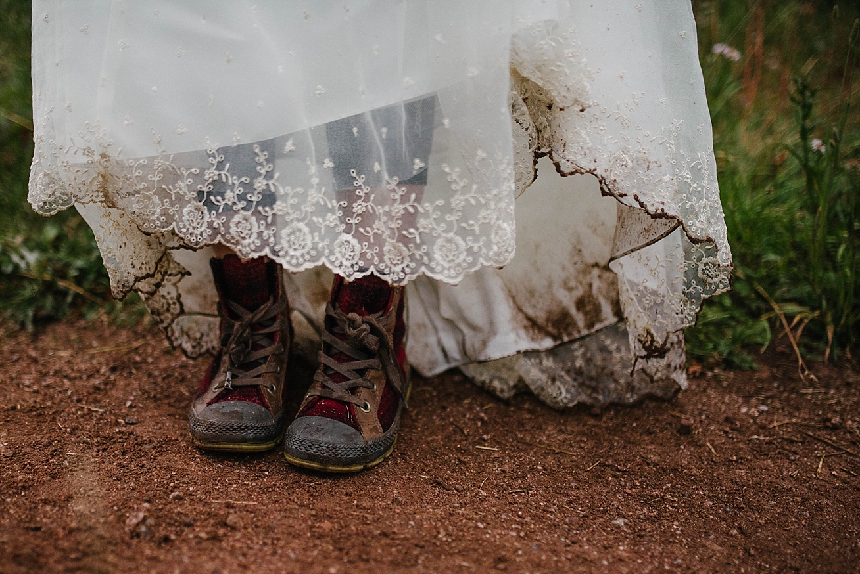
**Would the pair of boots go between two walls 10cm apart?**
nope

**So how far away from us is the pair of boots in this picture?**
I'd say 70.1cm.

